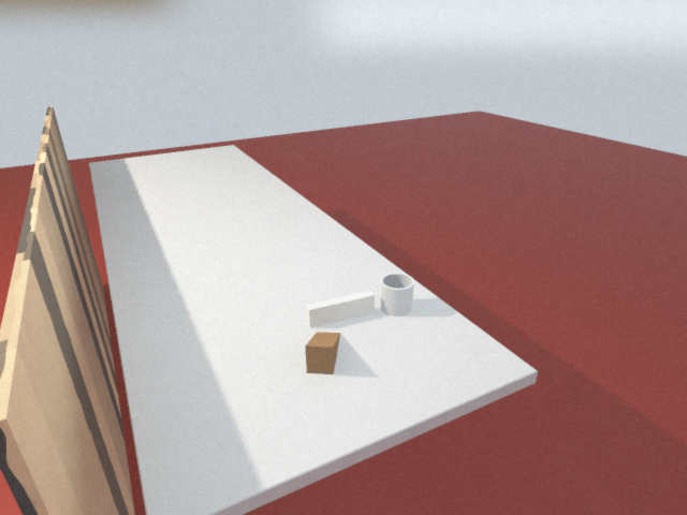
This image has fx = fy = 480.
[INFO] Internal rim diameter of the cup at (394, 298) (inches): 2.5 inches
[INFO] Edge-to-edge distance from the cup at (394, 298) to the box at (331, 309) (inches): 0.7 inches
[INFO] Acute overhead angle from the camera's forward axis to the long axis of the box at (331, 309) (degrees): 68°
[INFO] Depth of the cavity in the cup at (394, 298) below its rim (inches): 2.6 inches
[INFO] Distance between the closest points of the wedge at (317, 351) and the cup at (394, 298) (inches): 4.6 inches
